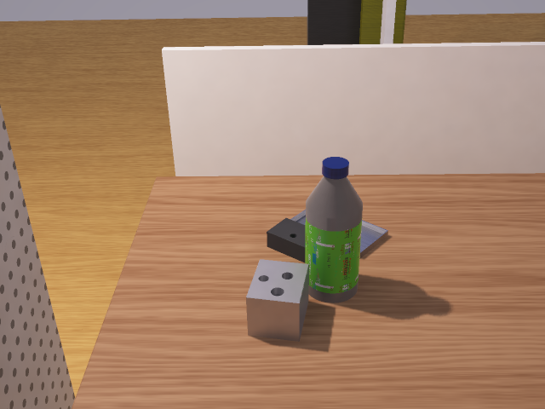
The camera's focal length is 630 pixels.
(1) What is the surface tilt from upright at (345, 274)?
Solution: ~0 degrees
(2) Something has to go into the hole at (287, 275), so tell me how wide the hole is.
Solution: ~0.013 metres
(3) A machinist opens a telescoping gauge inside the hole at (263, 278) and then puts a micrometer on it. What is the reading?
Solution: ~0.012 metres
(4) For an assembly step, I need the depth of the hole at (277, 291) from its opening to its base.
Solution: ~0.010 metres
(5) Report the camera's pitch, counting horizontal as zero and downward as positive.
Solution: ~31 degrees
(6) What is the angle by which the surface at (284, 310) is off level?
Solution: ~90 degrees
